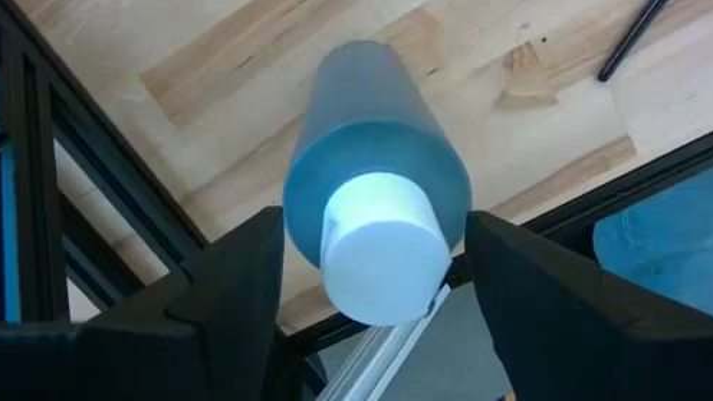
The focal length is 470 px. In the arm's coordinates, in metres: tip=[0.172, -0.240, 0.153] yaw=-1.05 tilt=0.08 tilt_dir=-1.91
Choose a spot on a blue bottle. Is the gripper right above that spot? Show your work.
Blue bottle: at (371, 194)
Spot straight below the gripper: (376, 227)
Offset right in the picture ≈ -0.003 m
Offset up in the picture ≈ 0.011 m
Picture right, in the arm's axes = (cos(yaw), sin(yaw)) = (cos(-1.05), sin(-1.05)) = (0.498, -0.867)
Picture up, in the arm's axes = (-sin(yaw), cos(yaw)) = (0.867, 0.498)
Move = offset right * picture right + offset up * picture up = -0.003 * (0.498, -0.867) + 0.011 * (0.867, 0.498) = (0.008, 0.008) m
Goal = tip + move = (0.172, -0.240) + (0.008, 0.008) = (0.180, -0.232) m
Length of the move = sqrt(0.008^2 + 0.008^2) = 0.011 m
Lined up (within 0.02 m)? 0.011 < 0.02, so yes
